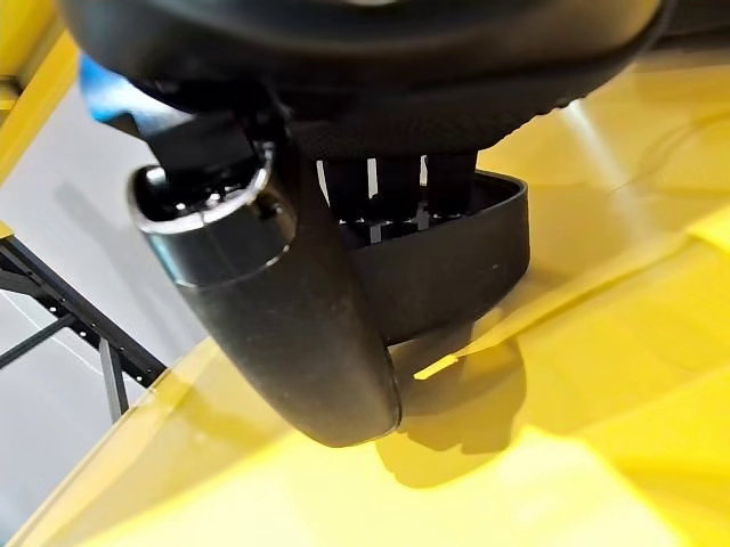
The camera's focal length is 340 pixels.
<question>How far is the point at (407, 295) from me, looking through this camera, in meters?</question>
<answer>0.076 meters</answer>
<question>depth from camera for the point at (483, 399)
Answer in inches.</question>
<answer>3.5 inches</answer>
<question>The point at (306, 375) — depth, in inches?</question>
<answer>2.5 inches</answer>
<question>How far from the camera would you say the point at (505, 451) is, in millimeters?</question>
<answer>76 millimeters</answer>
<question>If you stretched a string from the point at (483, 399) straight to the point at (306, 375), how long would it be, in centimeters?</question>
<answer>5.1 centimeters</answer>
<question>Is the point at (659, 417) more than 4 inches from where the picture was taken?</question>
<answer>No</answer>
